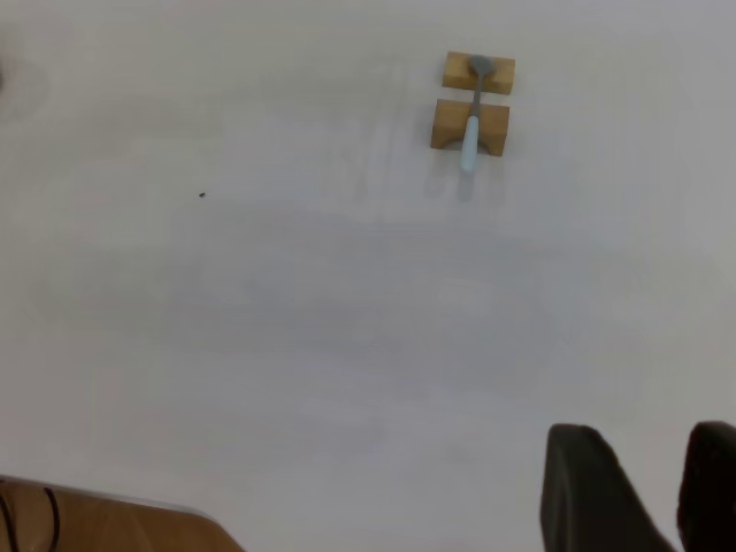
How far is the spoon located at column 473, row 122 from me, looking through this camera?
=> I'd say 55.3 centimetres.
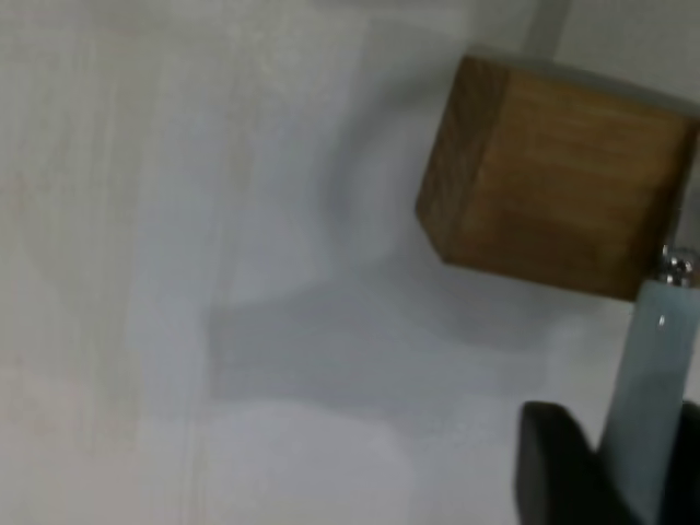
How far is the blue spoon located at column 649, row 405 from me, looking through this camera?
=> I'd say 10.2 centimetres.
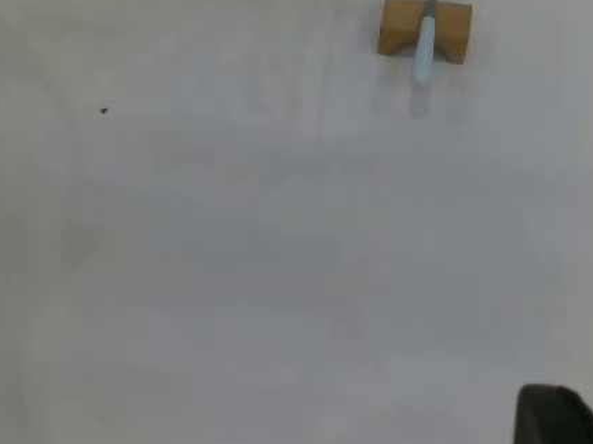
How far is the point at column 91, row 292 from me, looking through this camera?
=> I'd say 49.8 centimetres.
